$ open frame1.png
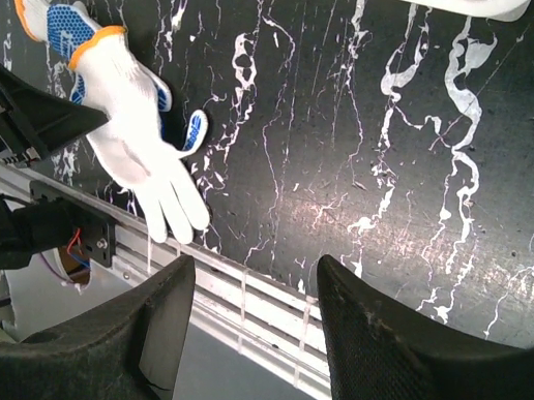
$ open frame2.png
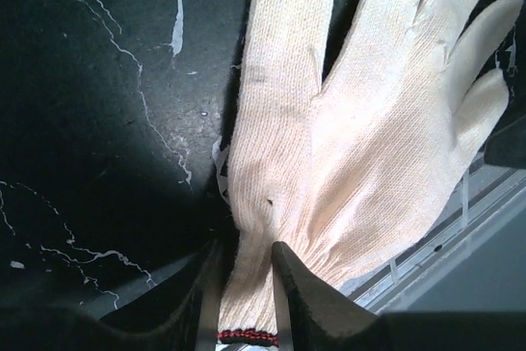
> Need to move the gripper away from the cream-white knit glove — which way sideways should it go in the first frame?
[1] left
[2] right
2
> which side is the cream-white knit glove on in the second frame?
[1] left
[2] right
2
